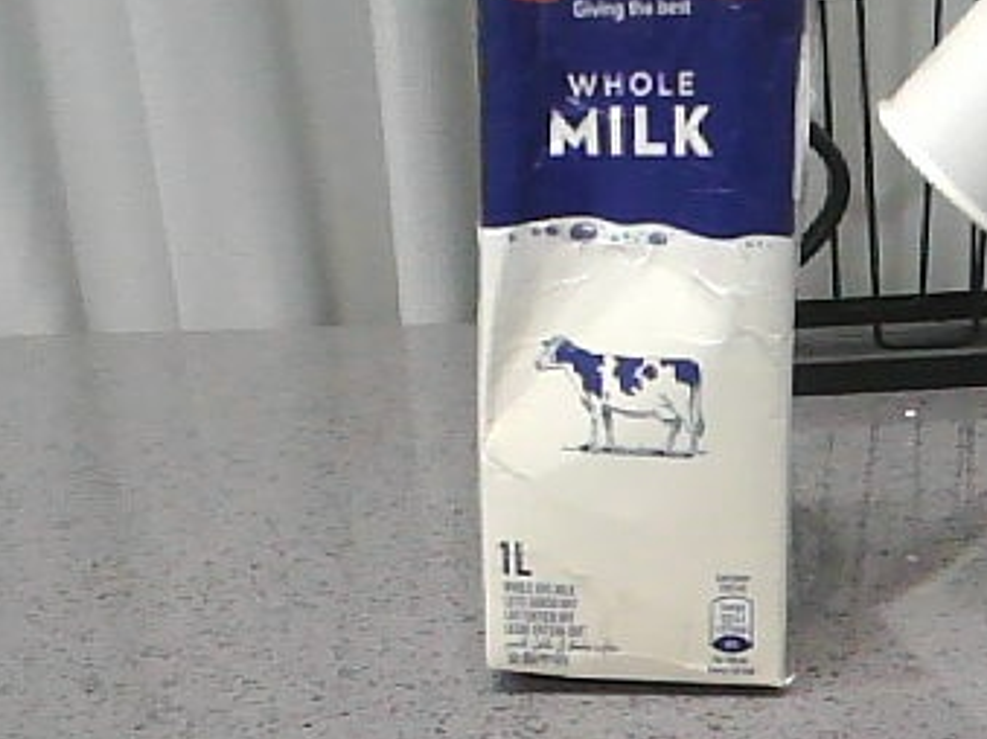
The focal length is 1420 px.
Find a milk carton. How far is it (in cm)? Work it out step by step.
Position in the image: (636, 309)
Edges: (476, 309), (793, 309)
Size in pixels = 793 - 476 = 317 px
Actual size ≈ 7.1 cm
Distance = focal length * actual size / size in pixels = 1420 * 7.1 / 317 = 31.8 cm
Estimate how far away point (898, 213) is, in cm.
74.6
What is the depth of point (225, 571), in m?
0.445
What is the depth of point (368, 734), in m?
0.340
